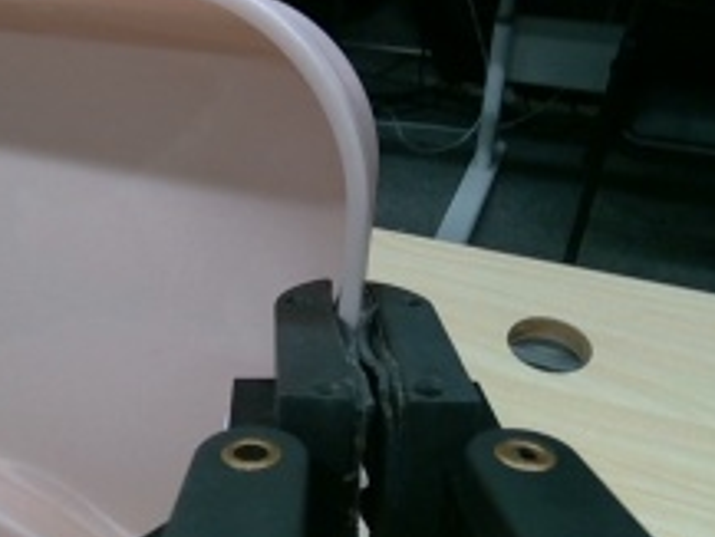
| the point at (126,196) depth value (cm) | 15.7 |
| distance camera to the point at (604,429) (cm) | 39.9 |
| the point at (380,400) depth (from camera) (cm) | 8.4 |
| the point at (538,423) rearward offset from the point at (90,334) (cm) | 23.0 |
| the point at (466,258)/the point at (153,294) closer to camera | point at (153,294) |
